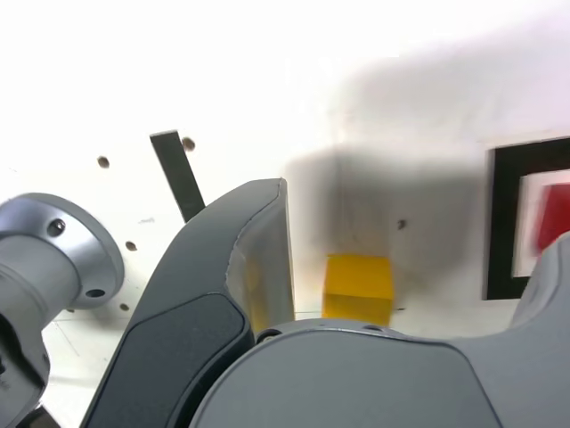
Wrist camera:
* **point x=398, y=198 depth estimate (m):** 0.206
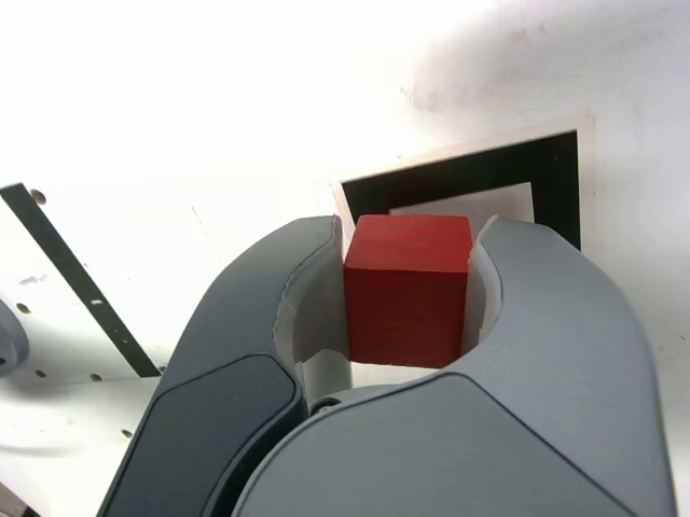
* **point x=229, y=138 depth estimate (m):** 0.191
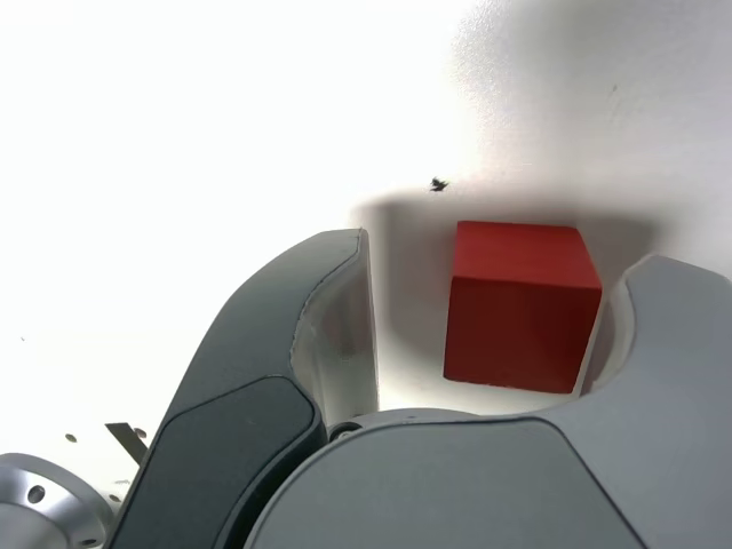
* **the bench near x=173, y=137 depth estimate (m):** 0.167
